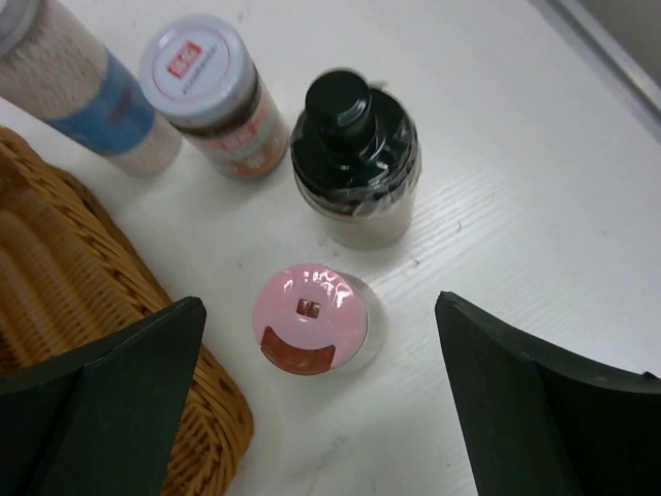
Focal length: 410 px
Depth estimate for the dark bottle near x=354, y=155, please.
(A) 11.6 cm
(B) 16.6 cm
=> (B) 16.6 cm
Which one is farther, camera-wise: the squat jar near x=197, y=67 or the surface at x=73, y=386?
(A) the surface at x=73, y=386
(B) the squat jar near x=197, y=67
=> (B) the squat jar near x=197, y=67
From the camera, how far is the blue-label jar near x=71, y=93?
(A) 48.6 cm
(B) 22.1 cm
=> (B) 22.1 cm
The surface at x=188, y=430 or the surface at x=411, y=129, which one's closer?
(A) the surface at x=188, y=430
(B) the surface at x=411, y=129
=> (B) the surface at x=411, y=129
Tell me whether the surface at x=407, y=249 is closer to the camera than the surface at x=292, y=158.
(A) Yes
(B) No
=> (B) No
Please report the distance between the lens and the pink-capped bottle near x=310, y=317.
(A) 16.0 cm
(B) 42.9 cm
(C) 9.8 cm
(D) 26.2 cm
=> (A) 16.0 cm
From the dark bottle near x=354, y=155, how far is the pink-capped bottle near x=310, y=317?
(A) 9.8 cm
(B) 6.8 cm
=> (B) 6.8 cm
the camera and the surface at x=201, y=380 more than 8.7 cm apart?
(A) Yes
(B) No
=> (A) Yes
